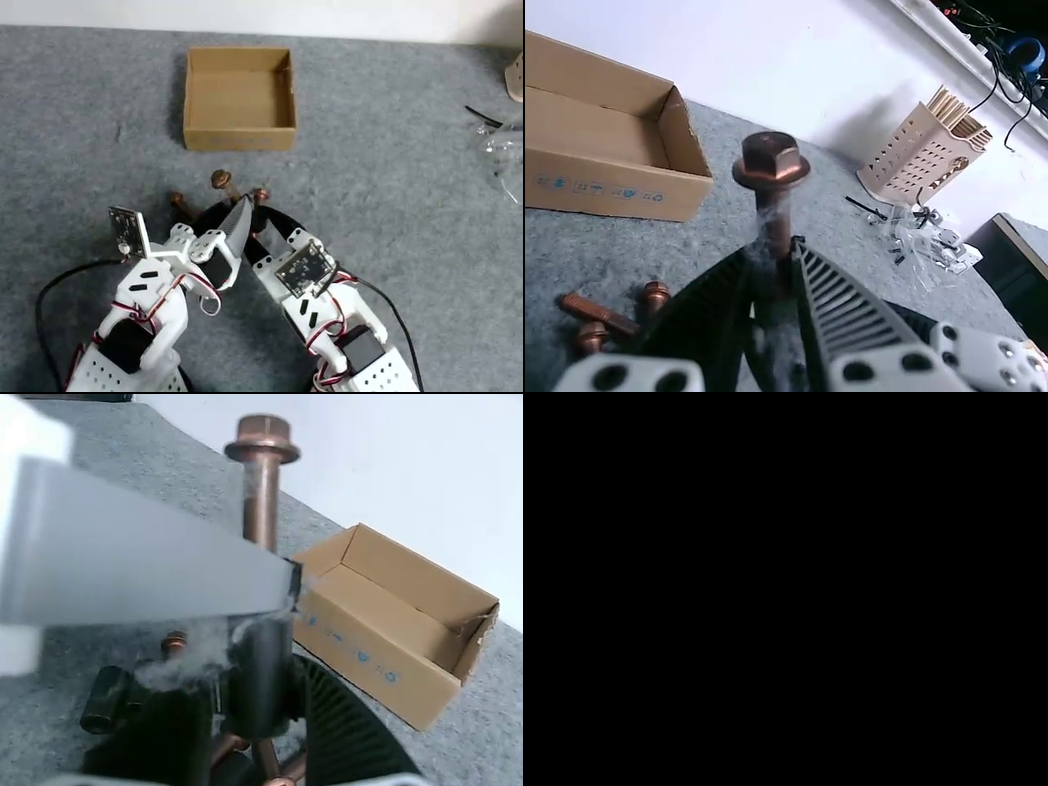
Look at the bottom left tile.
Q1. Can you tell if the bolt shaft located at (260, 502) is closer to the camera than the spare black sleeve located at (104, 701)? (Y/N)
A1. Y

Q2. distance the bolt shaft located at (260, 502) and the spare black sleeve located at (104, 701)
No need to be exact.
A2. 0.16 metres

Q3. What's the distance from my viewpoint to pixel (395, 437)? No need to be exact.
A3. 0.45 metres

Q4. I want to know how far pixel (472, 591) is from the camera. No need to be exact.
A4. 0.37 metres

